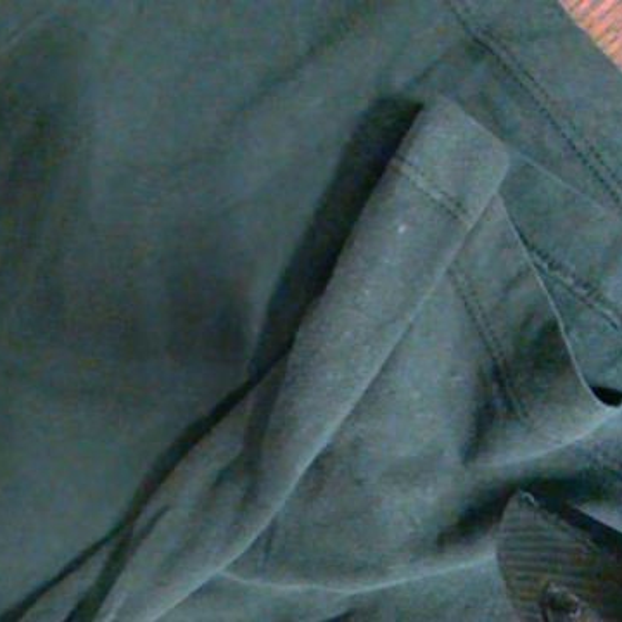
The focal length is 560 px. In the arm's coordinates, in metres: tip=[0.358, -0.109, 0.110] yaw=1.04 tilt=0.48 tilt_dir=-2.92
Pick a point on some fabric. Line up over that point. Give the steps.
Fabric: pixel (261, 277)
Where the gripper would land: (339, 391)
Error right in the image ≈ -0.033 m
Error up in the image ≈ 0.037 m
Image right, in the arm's axes = (cos(yaw), sin(yaw)) = (cos(1.04), sin(1.04)) = (0.506, 0.862)
Image up, in the arm's axes = (-sin(yaw), cos(yaw)) = (-0.862, 0.506)
Move = error right × image right + error up × image up = -0.033 × (0.506, 0.862) + 0.037 × (-0.862, 0.506) = (-0.049, -0.010) m
Goal = tip + move = (0.358, -0.109) + (-0.049, -0.010) = (0.309, -0.119) m
Distance to move = √((-0.049)² + (-0.010)²) = 0.050 m
Already lined up (within 0.02 m)? 0.050 ≥ 0.02, so no
